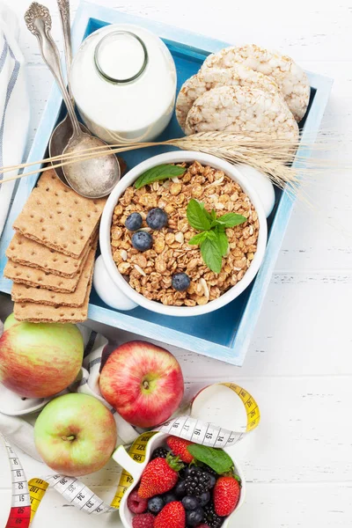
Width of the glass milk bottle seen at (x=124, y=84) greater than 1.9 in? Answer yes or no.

yes

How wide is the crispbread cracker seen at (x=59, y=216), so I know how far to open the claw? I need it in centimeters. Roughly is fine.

6 cm

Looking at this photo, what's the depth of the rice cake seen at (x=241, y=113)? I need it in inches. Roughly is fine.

29 in

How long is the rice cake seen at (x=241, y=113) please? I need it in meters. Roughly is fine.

0.09 m

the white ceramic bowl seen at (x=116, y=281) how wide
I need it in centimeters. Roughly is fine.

14 cm

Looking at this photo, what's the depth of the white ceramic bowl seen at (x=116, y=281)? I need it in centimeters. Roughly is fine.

76 cm

